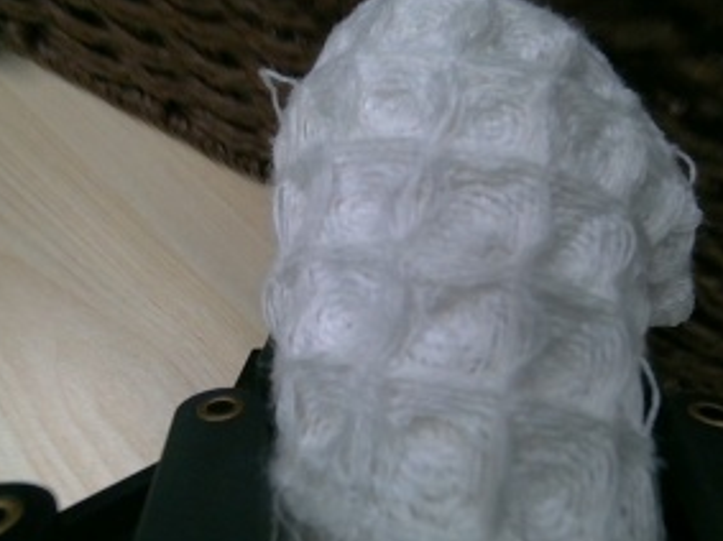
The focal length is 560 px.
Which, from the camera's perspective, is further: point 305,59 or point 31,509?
point 305,59

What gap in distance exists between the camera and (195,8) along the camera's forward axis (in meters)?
0.112

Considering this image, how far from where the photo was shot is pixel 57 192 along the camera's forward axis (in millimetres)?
162

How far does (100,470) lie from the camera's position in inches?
5.00

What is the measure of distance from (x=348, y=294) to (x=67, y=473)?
10.0 cm

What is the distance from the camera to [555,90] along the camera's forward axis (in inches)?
2.61

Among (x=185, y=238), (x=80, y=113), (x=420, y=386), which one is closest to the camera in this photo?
(x=420, y=386)

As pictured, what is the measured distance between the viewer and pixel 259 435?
0.070m

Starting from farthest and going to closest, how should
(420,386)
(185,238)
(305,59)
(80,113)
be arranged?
1. (80,113)
2. (185,238)
3. (305,59)
4. (420,386)

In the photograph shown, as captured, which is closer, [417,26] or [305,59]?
[417,26]

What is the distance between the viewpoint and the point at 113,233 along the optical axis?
15.5cm

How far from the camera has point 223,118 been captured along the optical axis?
0.141 meters

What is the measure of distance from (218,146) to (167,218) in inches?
0.98

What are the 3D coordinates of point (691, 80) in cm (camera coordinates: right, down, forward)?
(4.5, -2.6, 7.4)

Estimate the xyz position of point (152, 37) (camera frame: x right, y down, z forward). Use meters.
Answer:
(-0.048, -0.054, 0.129)

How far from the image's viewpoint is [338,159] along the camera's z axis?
69 millimetres

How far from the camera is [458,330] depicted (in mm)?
62

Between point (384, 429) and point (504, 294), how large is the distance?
20mm

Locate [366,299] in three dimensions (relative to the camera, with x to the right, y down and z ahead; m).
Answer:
(0.001, 0.003, 0.065)

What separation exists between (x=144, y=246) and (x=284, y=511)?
10.9 centimetres

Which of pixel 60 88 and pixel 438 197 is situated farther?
pixel 60 88

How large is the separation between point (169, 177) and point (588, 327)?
0.133 metres

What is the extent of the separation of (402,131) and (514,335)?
0.028m
